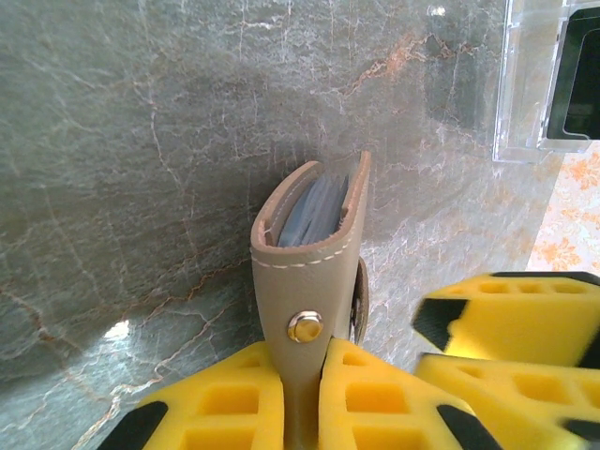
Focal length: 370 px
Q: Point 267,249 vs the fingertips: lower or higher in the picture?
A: Higher
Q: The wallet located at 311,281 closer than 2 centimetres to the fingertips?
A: No
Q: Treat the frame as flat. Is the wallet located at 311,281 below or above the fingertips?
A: Above
